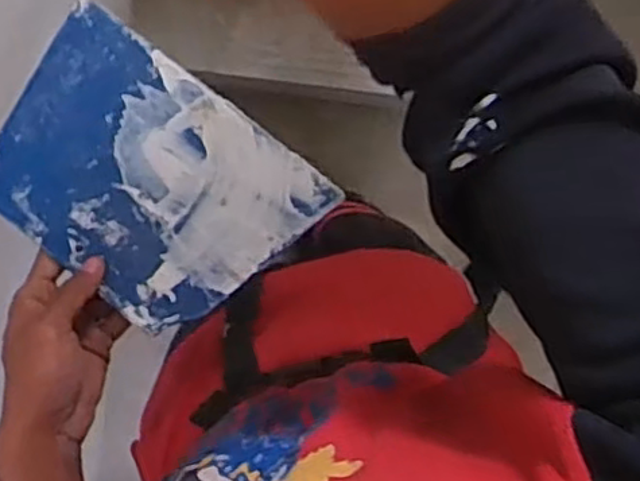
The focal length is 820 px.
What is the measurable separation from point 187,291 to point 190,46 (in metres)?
0.728

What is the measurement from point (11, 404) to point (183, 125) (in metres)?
0.202

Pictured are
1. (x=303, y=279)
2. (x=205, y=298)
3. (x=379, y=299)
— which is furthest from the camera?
(x=303, y=279)

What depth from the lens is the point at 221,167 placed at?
0.530 metres

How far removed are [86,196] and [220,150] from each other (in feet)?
0.300

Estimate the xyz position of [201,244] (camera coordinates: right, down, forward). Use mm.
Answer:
(-76, 3, 520)

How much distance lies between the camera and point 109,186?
0.526 metres

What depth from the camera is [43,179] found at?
523 mm

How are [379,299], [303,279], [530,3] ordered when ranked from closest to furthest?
[530,3]
[379,299]
[303,279]

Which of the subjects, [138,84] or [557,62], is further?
[138,84]

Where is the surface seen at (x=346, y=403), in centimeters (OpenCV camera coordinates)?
(1.3, 8.1, 41.4)

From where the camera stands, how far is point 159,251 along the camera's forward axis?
0.520 metres

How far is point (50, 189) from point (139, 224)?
0.063m

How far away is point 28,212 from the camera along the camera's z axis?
520 mm

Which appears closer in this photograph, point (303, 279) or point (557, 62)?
point (557, 62)

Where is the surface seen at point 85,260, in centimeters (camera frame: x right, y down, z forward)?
(-15.0, 1.3, 51.7)

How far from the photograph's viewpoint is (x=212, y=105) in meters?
0.533

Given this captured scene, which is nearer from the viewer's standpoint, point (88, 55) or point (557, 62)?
point (557, 62)

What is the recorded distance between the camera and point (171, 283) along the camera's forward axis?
1.697ft

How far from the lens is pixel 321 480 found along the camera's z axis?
33.2cm

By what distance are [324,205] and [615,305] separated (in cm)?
28.8

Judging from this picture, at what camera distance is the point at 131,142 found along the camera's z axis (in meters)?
0.530

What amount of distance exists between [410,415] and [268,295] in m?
0.282
